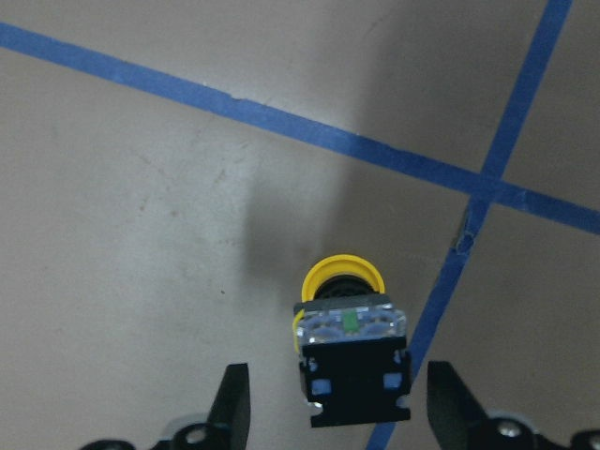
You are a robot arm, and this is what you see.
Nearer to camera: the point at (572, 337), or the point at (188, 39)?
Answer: the point at (188, 39)
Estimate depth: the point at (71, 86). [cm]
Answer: 18.9 centimeters
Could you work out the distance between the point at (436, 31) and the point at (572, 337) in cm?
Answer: 15.9 centimeters
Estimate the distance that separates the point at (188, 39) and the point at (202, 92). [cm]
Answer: 2.2 centimeters
